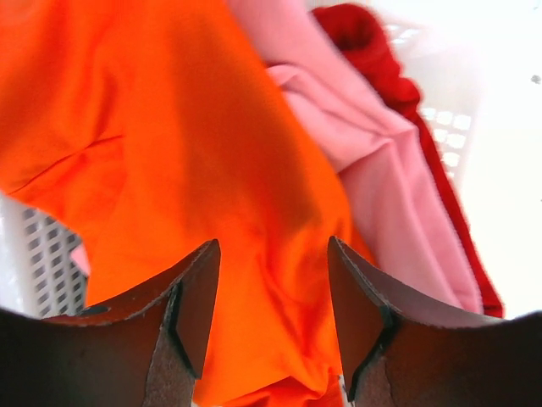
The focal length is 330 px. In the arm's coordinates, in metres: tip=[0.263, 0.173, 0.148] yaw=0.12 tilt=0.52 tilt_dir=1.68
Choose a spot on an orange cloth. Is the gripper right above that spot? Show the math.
Orange cloth: at (149, 131)
Where the gripper would land: (272, 224)
Error right in the picture ≈ -0.057 m
Error up in the picture ≈ 0.048 m
Picture right, in the arm's axes = (cos(yaw), sin(yaw)) = (cos(0.12), sin(0.12)) = (0.993, 0.120)
Picture up, in the arm's axes = (-sin(yaw), cos(yaw)) = (-0.120, 0.993)
Move = error right × picture right + error up × picture up = -0.057 × (0.993, 0.120) + 0.048 × (-0.120, 0.993) = (-0.062, 0.041) m
Target = tip + move = (0.263, 0.173) + (-0.062, 0.041) = (0.201, 0.214) m
Distance to move = √((-0.062)² + 0.041²) = 0.074 m
Lined up (within 0.02 m)? 0.074 ≥ 0.02, so no
